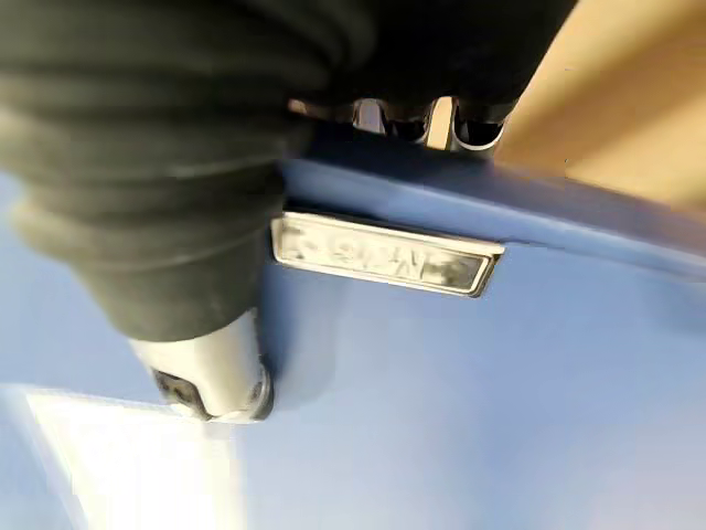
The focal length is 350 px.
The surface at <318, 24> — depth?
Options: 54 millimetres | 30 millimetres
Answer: 54 millimetres
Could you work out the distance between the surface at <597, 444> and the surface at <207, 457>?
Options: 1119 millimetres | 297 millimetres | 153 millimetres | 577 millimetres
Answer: 153 millimetres
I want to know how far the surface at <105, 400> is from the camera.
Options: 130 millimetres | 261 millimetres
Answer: 130 millimetres
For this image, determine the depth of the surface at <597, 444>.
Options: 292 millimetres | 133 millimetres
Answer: 133 millimetres
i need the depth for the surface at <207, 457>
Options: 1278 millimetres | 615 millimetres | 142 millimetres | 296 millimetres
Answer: 142 millimetres
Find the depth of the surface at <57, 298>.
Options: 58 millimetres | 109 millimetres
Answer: 109 millimetres
